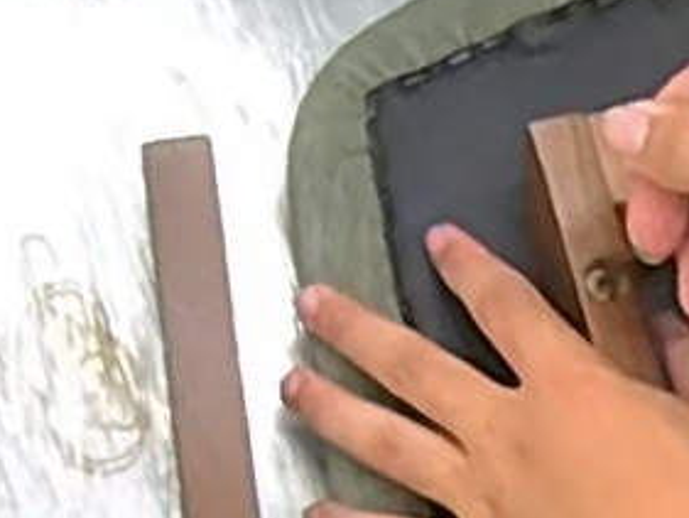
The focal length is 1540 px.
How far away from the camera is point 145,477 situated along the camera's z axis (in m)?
0.599

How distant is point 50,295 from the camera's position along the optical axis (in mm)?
617

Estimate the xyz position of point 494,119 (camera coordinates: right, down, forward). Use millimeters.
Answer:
(57, -54, 605)

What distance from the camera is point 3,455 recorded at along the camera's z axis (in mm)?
602

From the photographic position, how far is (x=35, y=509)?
23.56 inches

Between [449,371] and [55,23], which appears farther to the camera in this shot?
[55,23]

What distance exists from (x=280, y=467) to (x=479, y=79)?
169mm

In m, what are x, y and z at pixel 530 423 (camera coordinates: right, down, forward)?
(0.061, 0.055, 0.531)

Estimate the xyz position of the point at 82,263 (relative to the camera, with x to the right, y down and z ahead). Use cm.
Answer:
(-10.7, 0.2, 62.2)

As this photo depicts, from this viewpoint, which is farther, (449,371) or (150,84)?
(150,84)

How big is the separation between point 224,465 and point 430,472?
7.3 centimetres

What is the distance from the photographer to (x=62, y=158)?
0.635 m

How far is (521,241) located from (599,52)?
0.077 metres

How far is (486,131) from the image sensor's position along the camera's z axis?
606 millimetres

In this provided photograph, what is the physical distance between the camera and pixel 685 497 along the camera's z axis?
0.487 metres

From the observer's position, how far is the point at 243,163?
0.647 m

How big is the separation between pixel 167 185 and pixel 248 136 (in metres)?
0.078

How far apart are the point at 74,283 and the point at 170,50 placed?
0.112 metres

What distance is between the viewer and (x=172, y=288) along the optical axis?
571 millimetres

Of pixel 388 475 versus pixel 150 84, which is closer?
pixel 388 475

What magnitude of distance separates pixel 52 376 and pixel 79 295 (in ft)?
0.115
